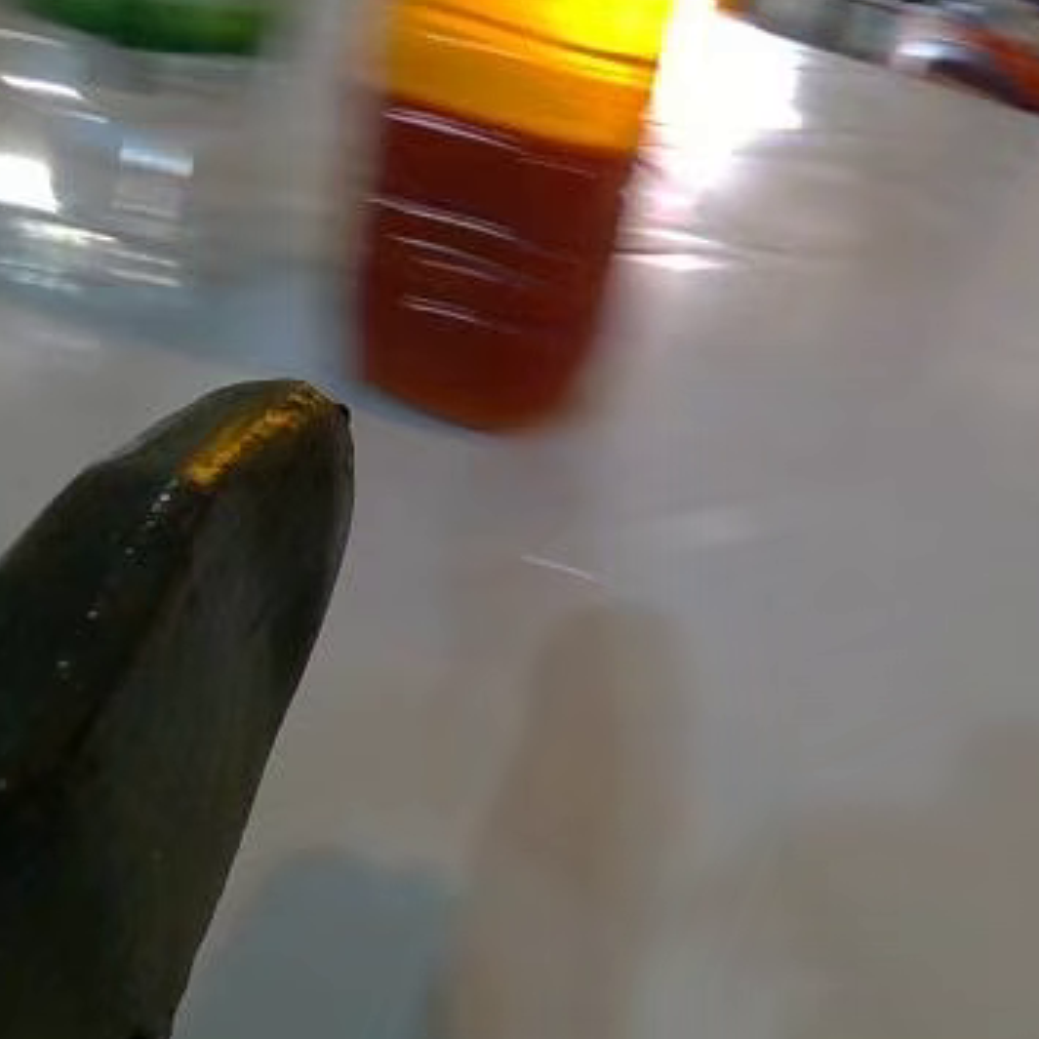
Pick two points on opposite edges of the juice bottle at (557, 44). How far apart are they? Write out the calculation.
Physical size ≈ 4.4 cm
Endpoints: (388, 16), (654, 61)
Size in the image = √((654 - 388)² + (61 - 16)²) = 270 px
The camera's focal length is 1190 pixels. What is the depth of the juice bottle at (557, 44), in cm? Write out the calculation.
Distance from the camera = focal length × physical size / size in the image = 1190 × 4.4 / 270 = 19.4 cm
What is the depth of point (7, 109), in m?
0.232
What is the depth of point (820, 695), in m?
0.193
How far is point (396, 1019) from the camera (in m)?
0.130
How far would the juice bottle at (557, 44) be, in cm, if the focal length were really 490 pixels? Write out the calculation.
Distance from the camera = focal length × physical size / size in the image = 490 × 4.4 / 270 = 8.0 cm
